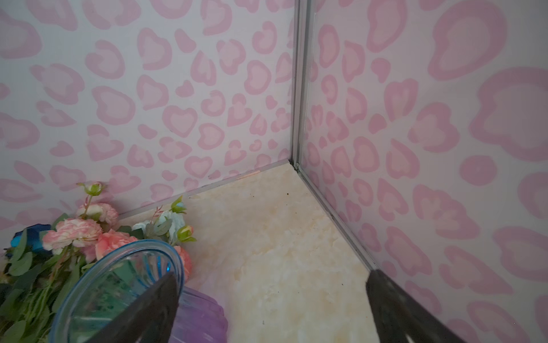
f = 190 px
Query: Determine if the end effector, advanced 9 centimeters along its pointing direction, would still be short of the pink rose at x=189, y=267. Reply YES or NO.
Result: YES
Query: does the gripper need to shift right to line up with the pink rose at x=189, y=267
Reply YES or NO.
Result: NO
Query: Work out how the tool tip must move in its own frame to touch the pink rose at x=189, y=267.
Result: left by 15.4 centimeters; down by 22.5 centimeters; forward by 18.8 centimeters
